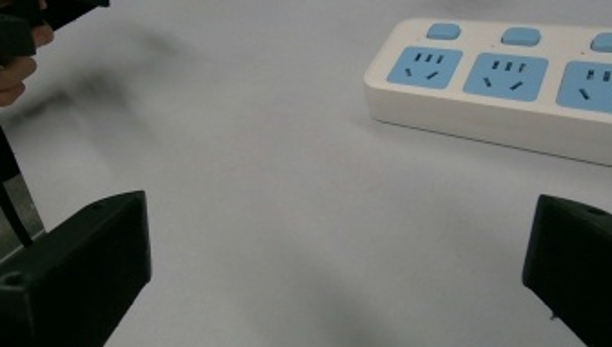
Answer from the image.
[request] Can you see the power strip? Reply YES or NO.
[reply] YES.
